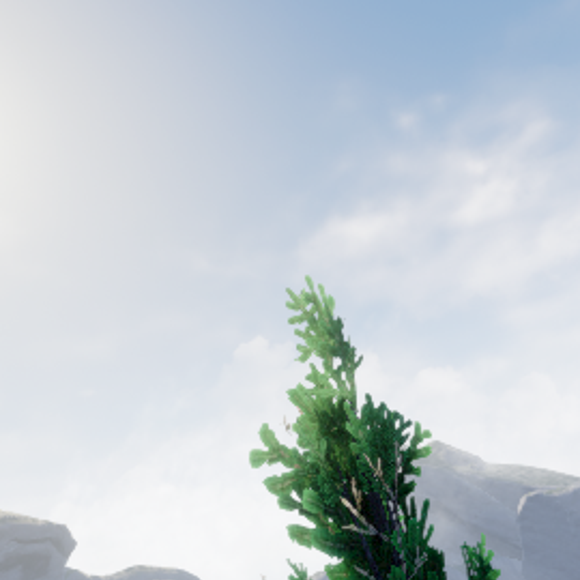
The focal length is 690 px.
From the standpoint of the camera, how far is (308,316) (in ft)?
10.6

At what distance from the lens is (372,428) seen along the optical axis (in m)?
2.66

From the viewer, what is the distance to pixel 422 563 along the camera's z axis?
7.67ft

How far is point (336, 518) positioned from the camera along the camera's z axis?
2564mm

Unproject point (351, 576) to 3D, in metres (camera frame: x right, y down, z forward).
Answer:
(0.24, 1.12, 2.46)

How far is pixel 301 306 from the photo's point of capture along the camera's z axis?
10.8 ft

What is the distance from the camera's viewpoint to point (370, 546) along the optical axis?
255 centimetres

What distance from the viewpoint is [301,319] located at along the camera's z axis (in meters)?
3.24

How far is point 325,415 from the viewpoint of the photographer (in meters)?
2.98

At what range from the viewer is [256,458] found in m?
3.03

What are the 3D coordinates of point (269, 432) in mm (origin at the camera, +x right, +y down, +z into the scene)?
(-79, 679, 3032)

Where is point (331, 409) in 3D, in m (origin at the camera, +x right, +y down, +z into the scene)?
(0.20, 0.57, 2.99)
